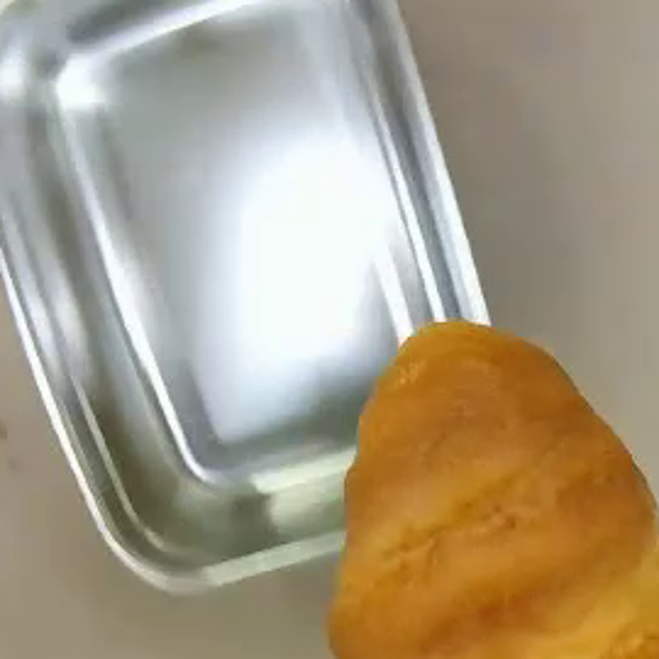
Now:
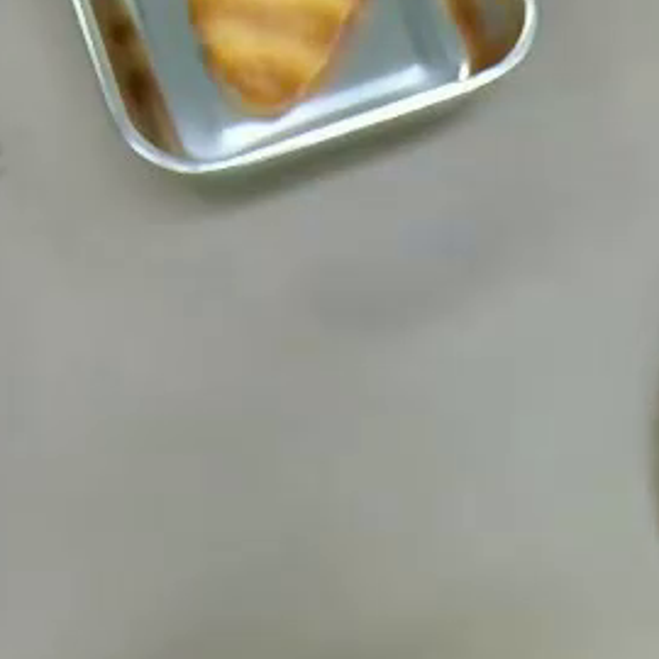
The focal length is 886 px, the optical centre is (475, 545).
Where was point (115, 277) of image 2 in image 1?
[123, 566]
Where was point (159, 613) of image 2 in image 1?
out of view
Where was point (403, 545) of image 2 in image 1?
out of view
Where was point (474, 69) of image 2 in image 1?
hidden
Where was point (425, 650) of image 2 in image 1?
out of view
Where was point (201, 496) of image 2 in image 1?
out of view
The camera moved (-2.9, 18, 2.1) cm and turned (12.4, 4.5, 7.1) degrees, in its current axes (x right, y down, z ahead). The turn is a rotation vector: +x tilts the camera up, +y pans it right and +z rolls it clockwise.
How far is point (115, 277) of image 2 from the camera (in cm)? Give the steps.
Match in image 1: (123, 566)
Lens distortion: too large to triangulate
Estimated depth ≈ 26.9 cm
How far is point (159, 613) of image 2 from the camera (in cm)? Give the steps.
Match in image 1: out of view, so can't triangulate
Estimated depth ≈ 29.0 cm
